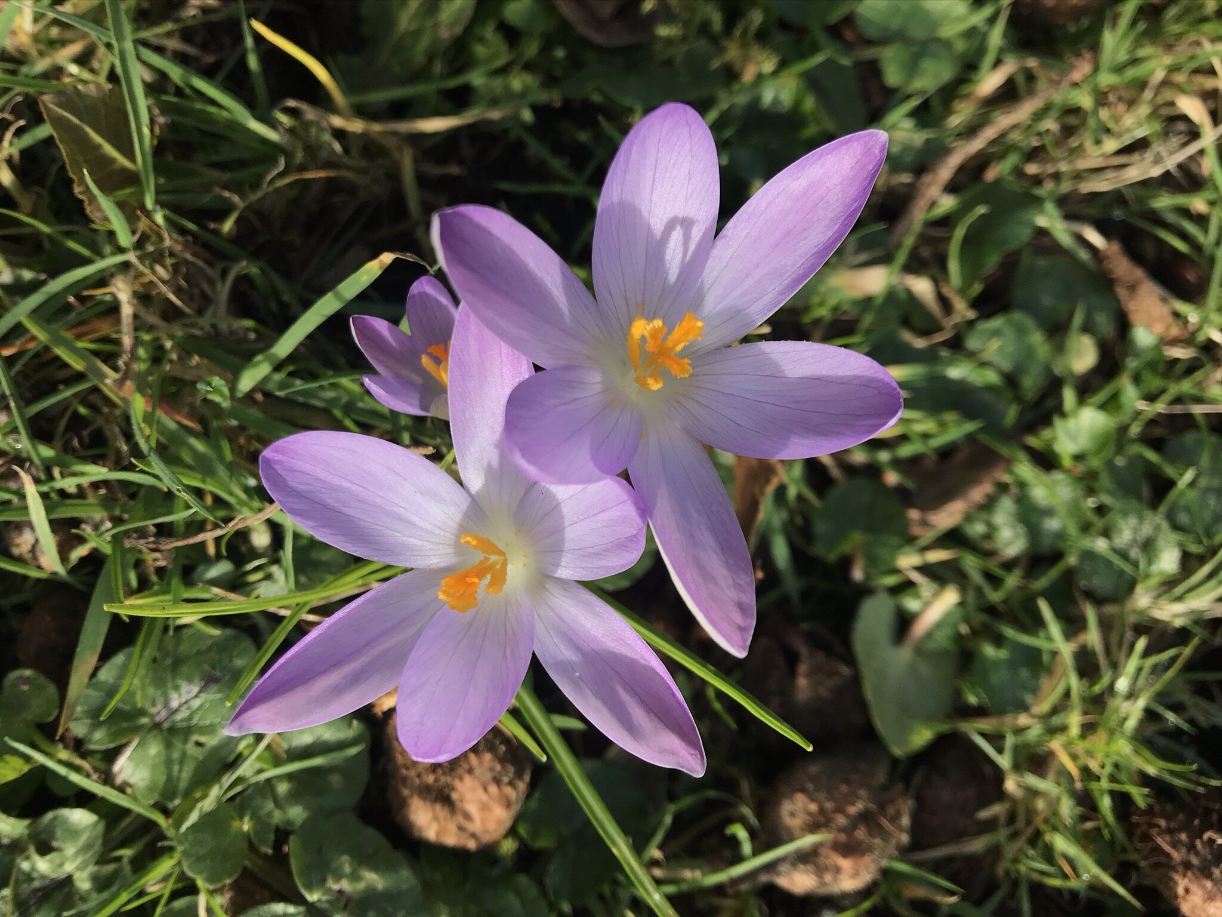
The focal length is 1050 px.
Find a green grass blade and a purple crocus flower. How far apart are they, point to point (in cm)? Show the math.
Green grass blade: pixel (248, 603), depth ≈ 13.2 cm
Purple crocus flower: pixel (678, 339), depth ≈ 12.6 cm
Offset in the image plane ≈ 6.3 cm
Depth offset = 13.2 - 12.6 = 0.6 cm
Distance = √(offset in the image plane² + depth offset²) = √(6.3² + 0.6²) = 6.3 cm
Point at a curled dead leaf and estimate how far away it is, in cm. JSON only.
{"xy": [1139, 294], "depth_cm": 18.8}
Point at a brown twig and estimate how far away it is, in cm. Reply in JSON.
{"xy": [979, 142], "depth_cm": 18.4}
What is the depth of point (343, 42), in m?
0.175
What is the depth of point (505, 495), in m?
0.128
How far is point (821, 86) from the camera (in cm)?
17.7
